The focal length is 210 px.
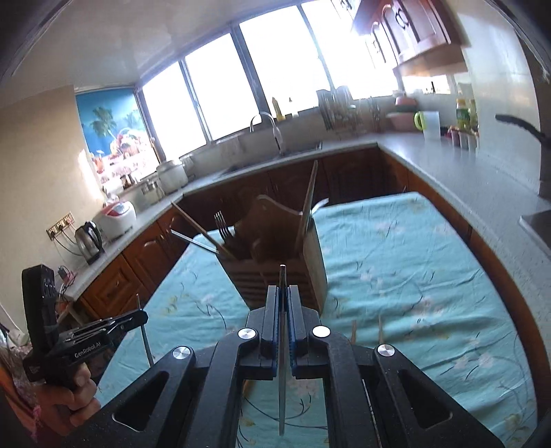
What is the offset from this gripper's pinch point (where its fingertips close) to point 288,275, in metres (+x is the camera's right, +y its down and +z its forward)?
(0.010, 0.017, 0.164)

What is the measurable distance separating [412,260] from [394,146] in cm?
78.7

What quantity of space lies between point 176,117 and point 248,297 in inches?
91.73

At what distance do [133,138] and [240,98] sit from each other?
1.23 meters

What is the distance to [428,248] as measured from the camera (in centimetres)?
34.9

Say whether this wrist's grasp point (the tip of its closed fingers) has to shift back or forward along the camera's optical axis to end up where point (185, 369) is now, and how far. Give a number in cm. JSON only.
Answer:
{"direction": "back", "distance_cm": 7.5}

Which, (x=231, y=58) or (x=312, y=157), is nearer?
(x=312, y=157)

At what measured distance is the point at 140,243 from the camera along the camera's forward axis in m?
1.09

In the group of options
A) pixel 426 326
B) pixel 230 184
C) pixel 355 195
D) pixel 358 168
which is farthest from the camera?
pixel 230 184

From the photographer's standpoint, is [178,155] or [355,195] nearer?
[355,195]

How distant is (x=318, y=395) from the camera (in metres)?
0.21

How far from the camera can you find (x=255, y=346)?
73 millimetres

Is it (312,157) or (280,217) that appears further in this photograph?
(312,157)

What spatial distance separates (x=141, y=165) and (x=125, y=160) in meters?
0.23

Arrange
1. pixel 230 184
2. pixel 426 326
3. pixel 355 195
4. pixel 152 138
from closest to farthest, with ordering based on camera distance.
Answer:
pixel 426 326, pixel 355 195, pixel 230 184, pixel 152 138

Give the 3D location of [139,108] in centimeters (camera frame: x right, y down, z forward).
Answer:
(-165.4, -150.8, 173.7)

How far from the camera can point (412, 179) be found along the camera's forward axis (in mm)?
671

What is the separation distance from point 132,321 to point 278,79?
2045mm

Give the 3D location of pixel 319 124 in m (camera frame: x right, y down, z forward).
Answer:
(0.315, -0.899, 1.519)

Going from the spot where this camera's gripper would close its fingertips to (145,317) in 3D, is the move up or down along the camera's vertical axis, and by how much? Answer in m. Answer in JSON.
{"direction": "down", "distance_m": 0.060}

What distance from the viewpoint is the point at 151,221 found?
1.20 metres

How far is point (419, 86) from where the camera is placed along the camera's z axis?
1034 millimetres

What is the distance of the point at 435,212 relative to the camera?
1.411 ft

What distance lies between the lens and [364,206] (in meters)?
0.56

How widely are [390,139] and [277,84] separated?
3.852 ft

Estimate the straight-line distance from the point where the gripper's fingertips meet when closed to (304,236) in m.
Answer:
0.15

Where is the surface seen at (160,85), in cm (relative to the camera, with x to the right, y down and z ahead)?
(-134.7, -170.0, 166.0)
